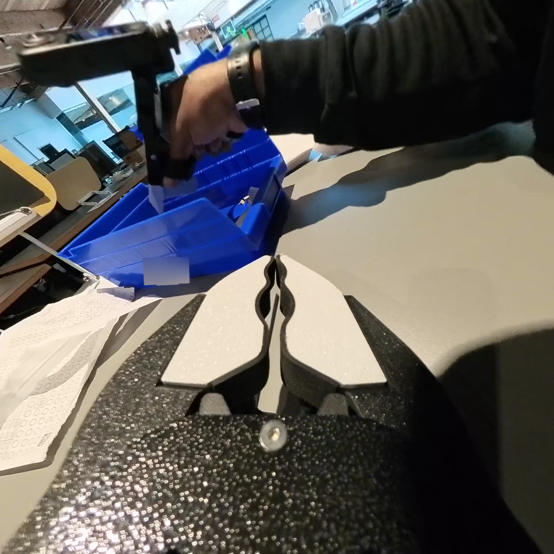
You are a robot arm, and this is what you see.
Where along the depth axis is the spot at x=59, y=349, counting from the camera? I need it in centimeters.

That's 26.3cm.

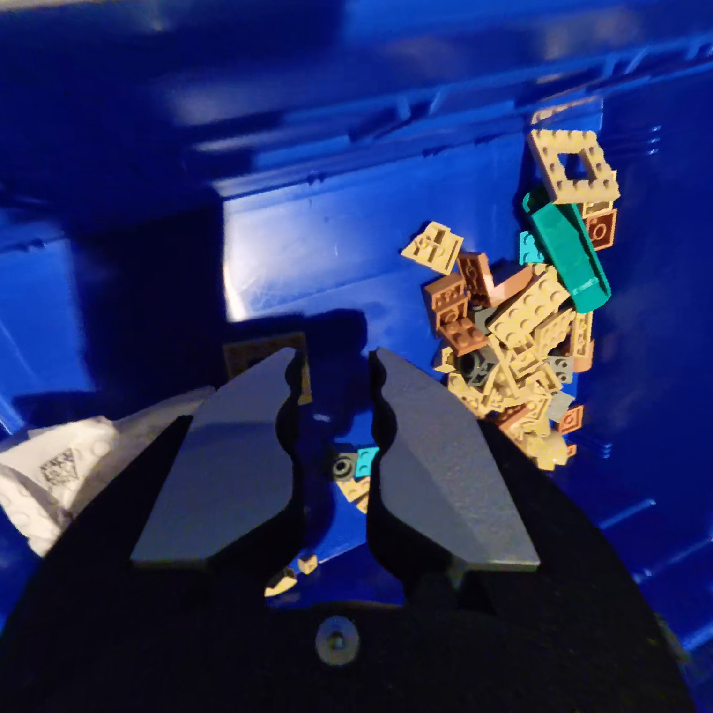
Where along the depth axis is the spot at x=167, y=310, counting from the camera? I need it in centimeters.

That's 13.3cm.

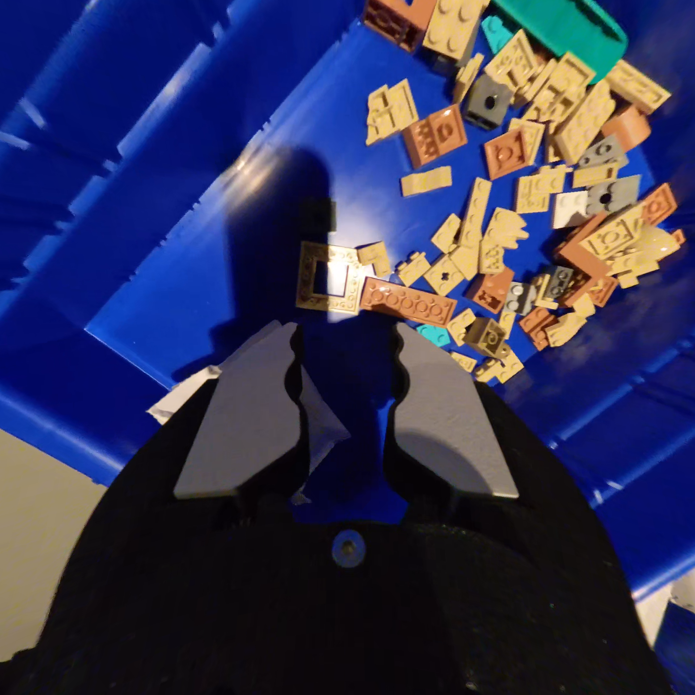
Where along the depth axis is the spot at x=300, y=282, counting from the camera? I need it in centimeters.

That's 14.6cm.

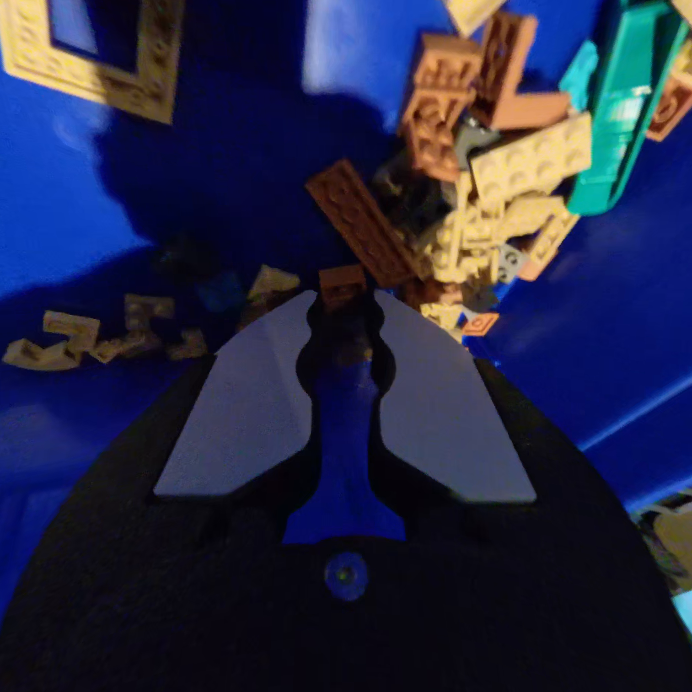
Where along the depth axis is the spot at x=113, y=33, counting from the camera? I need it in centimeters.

That's 7.6cm.

